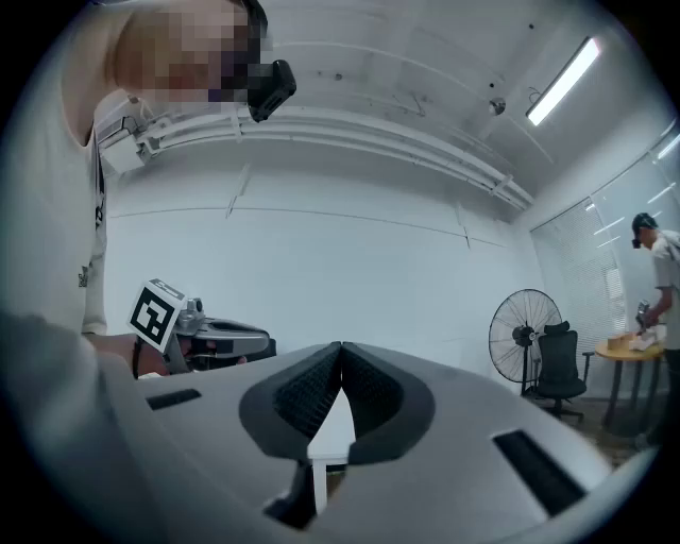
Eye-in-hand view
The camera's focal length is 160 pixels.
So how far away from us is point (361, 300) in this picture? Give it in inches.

Around 45.7 inches.

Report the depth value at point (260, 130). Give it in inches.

Depth: 44.0 inches.

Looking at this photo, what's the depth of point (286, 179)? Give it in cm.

About 144.7 centimeters from the camera.

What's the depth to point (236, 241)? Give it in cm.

About 117.6 centimeters.

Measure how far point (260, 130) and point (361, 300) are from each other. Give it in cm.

They're about 176.3 centimeters apart.

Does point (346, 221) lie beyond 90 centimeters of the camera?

Yep.

